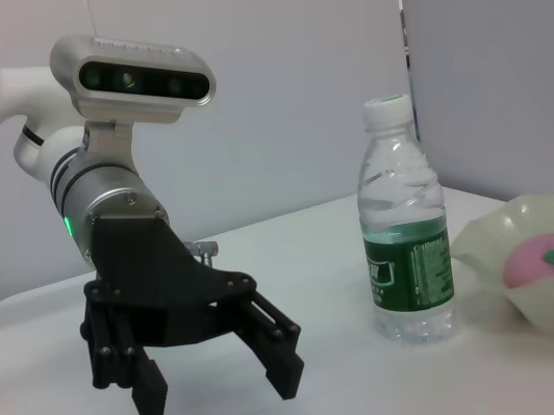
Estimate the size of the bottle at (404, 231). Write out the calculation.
Physical span ≈ 17.6 cm
Edges: (387, 98), (419, 343)
Span in pixels = √((419 − 387)² + (343 − 98)²) = 247 px
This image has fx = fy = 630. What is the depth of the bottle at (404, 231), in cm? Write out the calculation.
Depth = focal length × physical span / span in pixels = 630 × 17.6 / 247 = 44.9 cm
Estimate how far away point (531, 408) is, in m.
0.369
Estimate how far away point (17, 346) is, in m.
0.629
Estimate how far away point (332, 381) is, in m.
0.441
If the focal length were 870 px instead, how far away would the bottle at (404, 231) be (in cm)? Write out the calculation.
Depth = focal length × physical span / span in pixels = 870 × 17.6 / 247 = 62.0 cm
